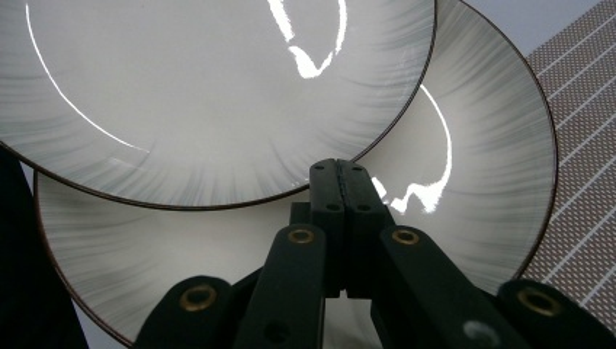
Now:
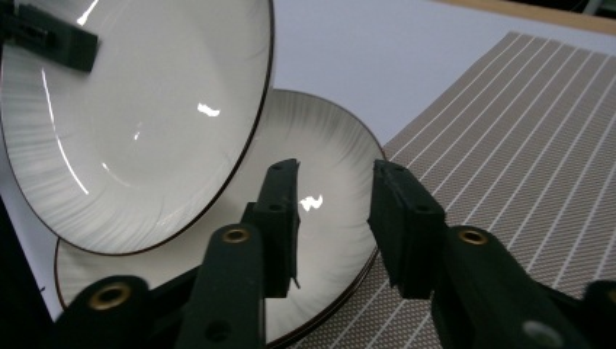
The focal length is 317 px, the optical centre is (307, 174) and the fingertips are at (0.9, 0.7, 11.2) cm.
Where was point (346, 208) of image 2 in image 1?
[464, 165]
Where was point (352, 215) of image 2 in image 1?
[472, 178]
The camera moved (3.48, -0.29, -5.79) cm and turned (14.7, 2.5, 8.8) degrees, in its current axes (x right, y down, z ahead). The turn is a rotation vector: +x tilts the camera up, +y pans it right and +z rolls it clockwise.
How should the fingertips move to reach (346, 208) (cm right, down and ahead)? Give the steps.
In image 1: (464, 165)
Lens distortion: small
Without the rotation = (464, 165) rotated by (-14.7, -2.5, -8.8) degrees = (453, 223)
Shift in x = 453 - 346 = 107 px
Pixels from centre = 453 - 307 = 146 px
Depth = (focal length · move right - pixels from centre · move ahead) / shift = (317 · 3.48 - 146 · (-5.79)) / 107 = (1103.16 - (-845.34)) / 107 = 1948.5 / 107 = 18.2 cm
Right of the camera = (x - centre x) · depth / focal length = (346 - 307) · 18.2 / 317 = 2.2 cm
Down from the camera = (y - centre y) · depth / focal length = (208 - 174) · 18.2 / 317 = 2.0 cm
Offset = (right, down, depth) - fingertips = (2.2, 2.0, 18.2) - (0.9, 0.7, 11.2) = (1.3, 1.3, 7.0) cm
Between the fingers? no
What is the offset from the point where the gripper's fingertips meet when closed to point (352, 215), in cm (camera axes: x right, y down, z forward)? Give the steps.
In image 1: (472, 178)
Lens distortion: small
Without the rotation = (472, 178) rotated by (-14.7, -2.5, -8.8) degrees = (464, 235)
Shift in x = 464 - 352 = 112 px
Pixels from centre = 464 - 307 = 157 px
Depth = (focal length · move right - pixels from centre · move ahead) / shift = (317 · 3.48 - 157 · (-5.79)) / 112 = (1103.16 - (-909.03)) / 112 = 2012.19 / 112 = 18.0 cm
Right of the camera = (x - centre x) · depth / focal length = (352 - 307) · 18.0 / 317 = 2.6 cm
Down from the camera = (y - centre y) · depth / focal length = (215 - 174) · 18.0 / 317 = 2.3 cm
Offset = (right, down, depth) - fingertips = (2.6, 2.3, 18.0) - (0.9, 0.7, 11.2) = (1.7, 1.6, 6.8) cm
Between the fingers? no
